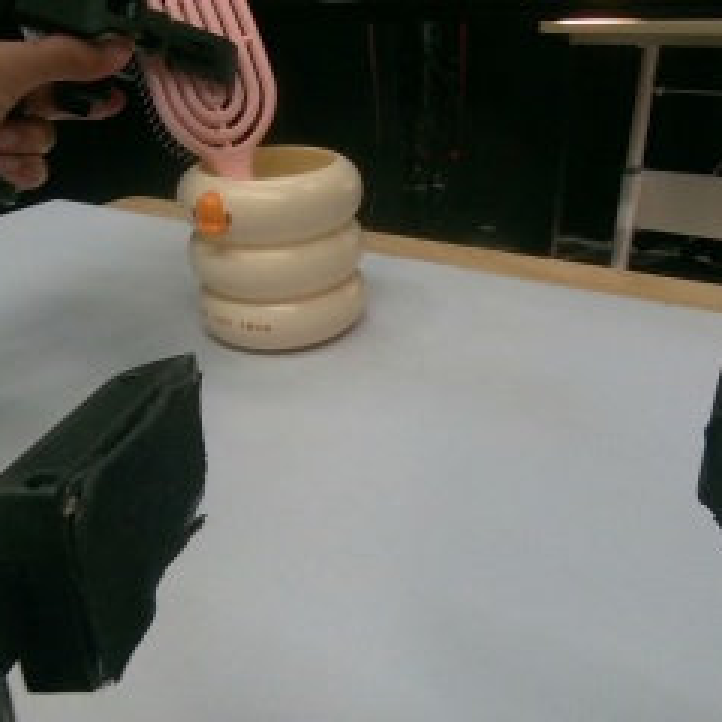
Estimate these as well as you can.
The pink hairbrush at column 218, row 115 sits 34.2 centimeters from the camera.
The physical width of the cream holder at column 275, row 239 comes out to 9.3 centimeters.
The cream holder at column 275, row 239 and the pink hairbrush at column 218, row 115 are 7.2 centimeters apart.
